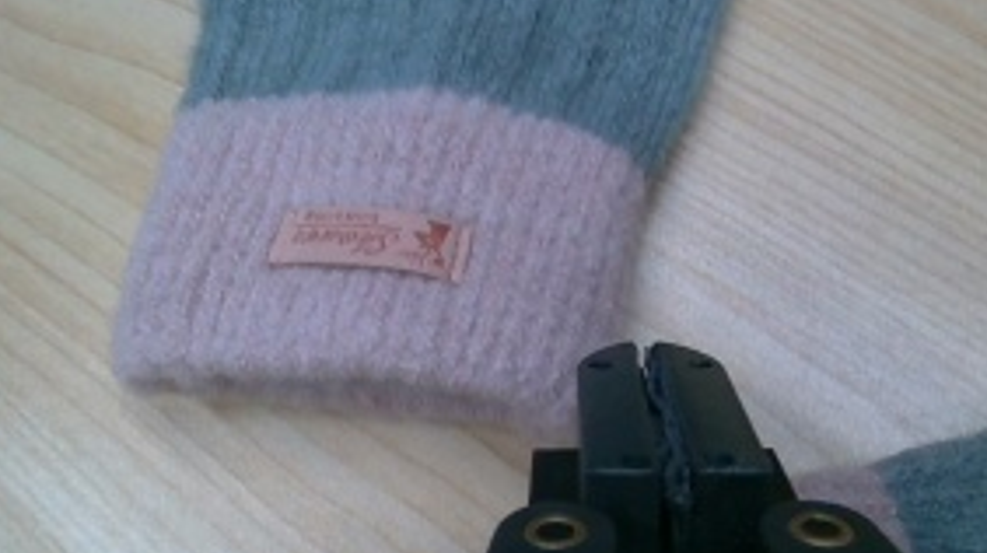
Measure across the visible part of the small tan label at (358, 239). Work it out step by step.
True size ≈ 3.1 cm
Endpoints: (279, 232), (468, 250)
Apparent size = sqrt((468 - 279)^2 + (250 - 232)^2) = 190 px
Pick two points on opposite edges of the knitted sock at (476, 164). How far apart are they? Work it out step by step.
True size ≈ 8.2 cm
Endpoints: (172, 132), (646, 182)
Apparent size = sqrt((646 - 172)^2 + (182 - 132)^2) = 477 px
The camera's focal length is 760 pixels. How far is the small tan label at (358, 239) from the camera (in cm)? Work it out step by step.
Distance = focal length * true size / apparent size = 760 * 3.1 / 190 = 12.4 cm
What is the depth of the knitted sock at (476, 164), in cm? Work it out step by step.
Distance = focal length * true size / apparent size = 760 * 8.2 / 477 = 13.1 cm
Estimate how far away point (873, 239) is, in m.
0.139
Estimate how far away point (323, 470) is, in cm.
12.9
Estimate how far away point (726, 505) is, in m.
0.074
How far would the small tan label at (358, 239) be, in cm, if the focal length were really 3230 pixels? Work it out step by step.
Distance = focal length * true size / apparent size = 3230 * 3.1 / 190 = 52.7 cm
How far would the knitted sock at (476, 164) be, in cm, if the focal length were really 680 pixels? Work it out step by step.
Distance = focal length * true size / apparent size = 680 * 8.2 / 477 = 11.7 cm
